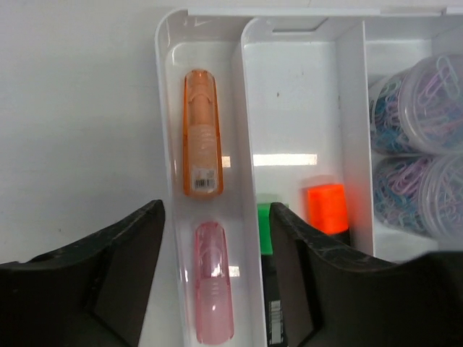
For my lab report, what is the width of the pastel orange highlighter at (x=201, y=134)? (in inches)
Approximately 0.9 in.
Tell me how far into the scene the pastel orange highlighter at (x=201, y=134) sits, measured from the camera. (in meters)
Close to 0.185 m.
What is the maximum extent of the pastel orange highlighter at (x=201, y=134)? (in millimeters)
84 mm.
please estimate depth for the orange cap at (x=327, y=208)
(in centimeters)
19.6 cm or so.
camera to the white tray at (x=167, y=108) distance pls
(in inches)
Roughly 7.4 in.
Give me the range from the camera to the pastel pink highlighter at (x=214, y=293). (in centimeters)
Somewhere near 19.5 cm.
